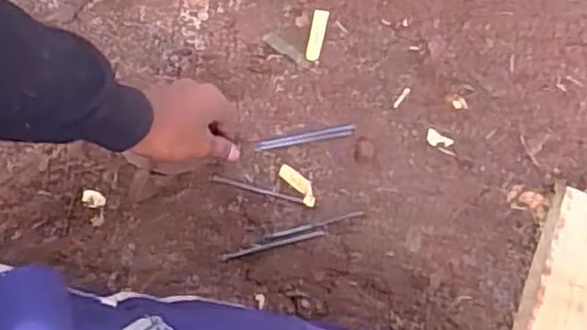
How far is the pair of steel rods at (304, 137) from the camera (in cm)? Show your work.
Opposite edges: (252, 146), (355, 128)
Physical size ≈ 10.6 cm
Size in pixels = √((355 - 252)² + (146 - 128)²) = 105 px
Focal length ≈ 700 px
Depth = focal length · physical size / size in pixels = 700 · 10.6 / 105 = 70.7 cm
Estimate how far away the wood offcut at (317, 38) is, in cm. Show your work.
Opposite edges: (322, 10), (311, 61)
Physical size ≈ 5.7 cm
Size in pixels = √((322 - 311)² + (61 - 10)²) = 52 px
Depth = focal length · physical size / size in pixels = 700 · 5.7 / 52 = 76.7 cm
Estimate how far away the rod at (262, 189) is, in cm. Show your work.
Opposite edges: (211, 177), (302, 201)
Physical size ≈ 9.4 cm
Size in pixels = √((302 - 211)² + (201 - 177)²) = 94 px
Depth = focal length · physical size / size in pixels = 700 · 9.4 / 94 = 70.0 cm
